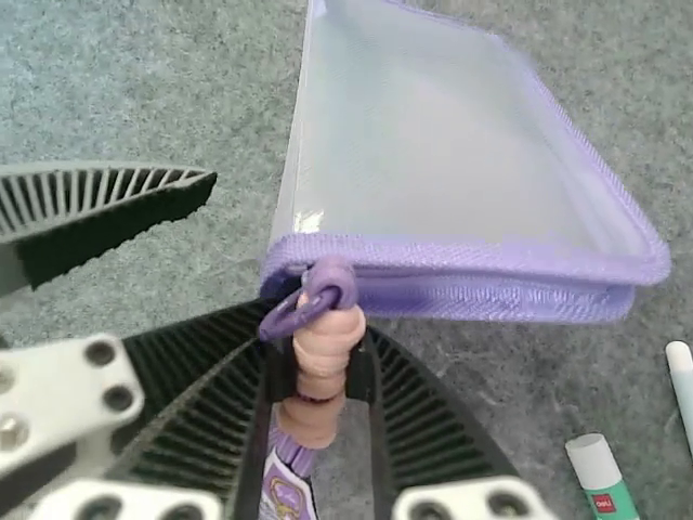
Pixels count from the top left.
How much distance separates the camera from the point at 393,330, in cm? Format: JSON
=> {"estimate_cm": 27.6}
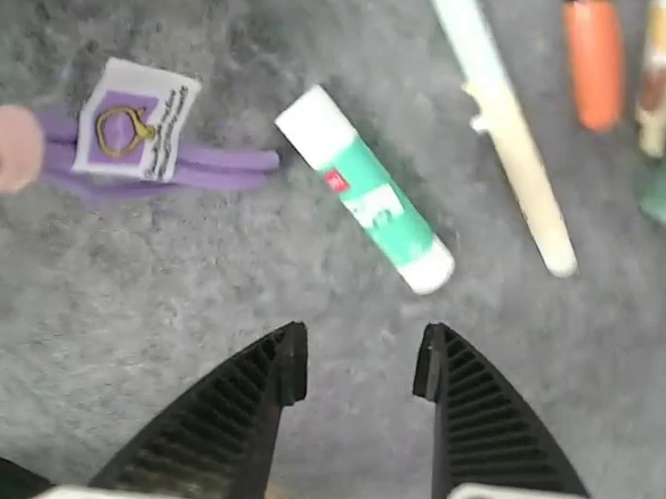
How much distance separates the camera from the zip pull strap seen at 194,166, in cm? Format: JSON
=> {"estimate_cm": 17.6}
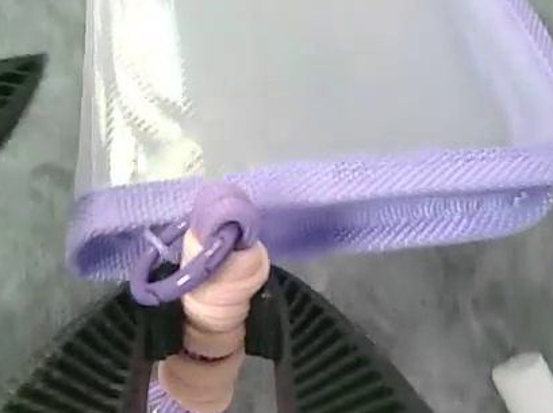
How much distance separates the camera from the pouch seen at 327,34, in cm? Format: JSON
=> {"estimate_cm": 26.0}
